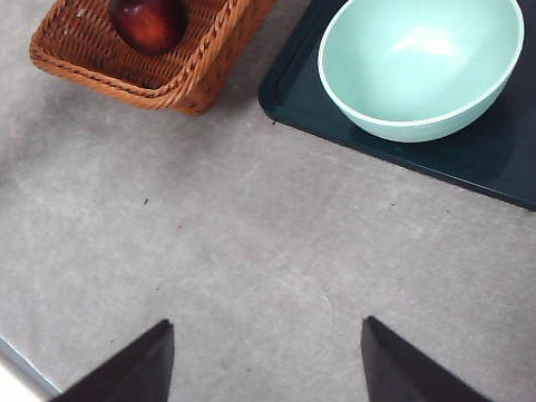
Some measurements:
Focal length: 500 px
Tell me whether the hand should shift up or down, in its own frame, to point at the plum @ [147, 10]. up
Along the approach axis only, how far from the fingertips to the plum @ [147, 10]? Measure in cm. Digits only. 34.0
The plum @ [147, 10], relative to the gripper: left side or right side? left
